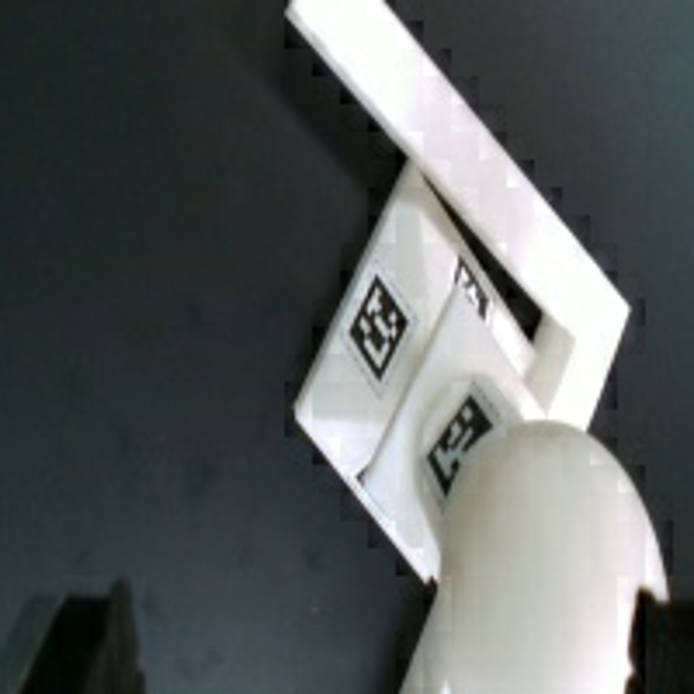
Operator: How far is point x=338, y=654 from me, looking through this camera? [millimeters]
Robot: 286 millimeters
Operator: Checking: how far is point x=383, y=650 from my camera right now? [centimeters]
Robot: 29.1 centimeters
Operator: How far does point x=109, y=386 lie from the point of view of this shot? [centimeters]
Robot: 24.4 centimeters
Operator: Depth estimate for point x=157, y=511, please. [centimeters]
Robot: 25.7 centimeters
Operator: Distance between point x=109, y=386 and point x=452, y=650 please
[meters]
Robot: 0.168 meters
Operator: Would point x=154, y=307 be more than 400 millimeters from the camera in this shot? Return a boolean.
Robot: False
